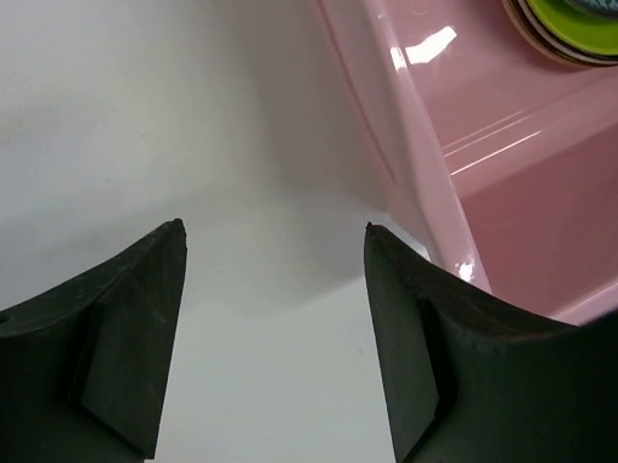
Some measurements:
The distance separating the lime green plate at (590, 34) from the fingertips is 26.8 centimeters.
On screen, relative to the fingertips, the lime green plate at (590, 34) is higher.
